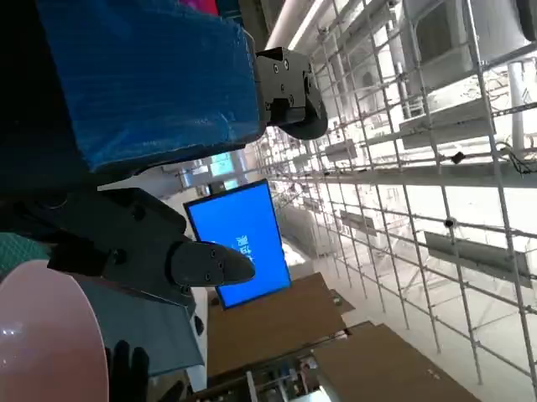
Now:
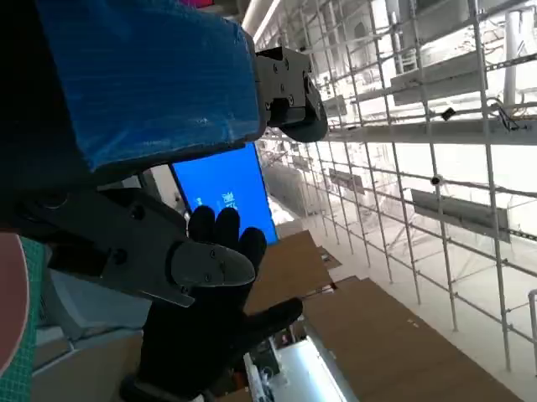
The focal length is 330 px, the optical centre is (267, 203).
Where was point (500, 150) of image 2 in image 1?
[513, 193]
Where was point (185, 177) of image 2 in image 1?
[200, 221]
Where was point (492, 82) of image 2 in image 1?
[499, 127]
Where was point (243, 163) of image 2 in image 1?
[257, 205]
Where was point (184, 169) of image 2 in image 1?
[199, 211]
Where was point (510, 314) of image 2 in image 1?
out of view
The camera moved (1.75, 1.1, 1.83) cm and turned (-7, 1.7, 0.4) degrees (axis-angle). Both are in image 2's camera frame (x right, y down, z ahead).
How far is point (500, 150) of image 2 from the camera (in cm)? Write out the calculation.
Same point in image 1: (513, 193)
Lens distortion: small
Corrected for the turn = (513, 193) rotated by (7, -1.7, -0.4) degrees = (501, 151)
Shift in x = 501 − 500 = 1 px, too small to triangulate
Depth ≈ 265.0 cm
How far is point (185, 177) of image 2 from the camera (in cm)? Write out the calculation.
Same point in image 1: (200, 221)
Lens distortion: small
Corrected for the turn = (200, 221) rotated by (7, -1.7, -0.4) degrees = (190, 181)
Shift in x = 190 − 185 = 5 px, too small to triangulate
Depth ≈ 140.4 cm
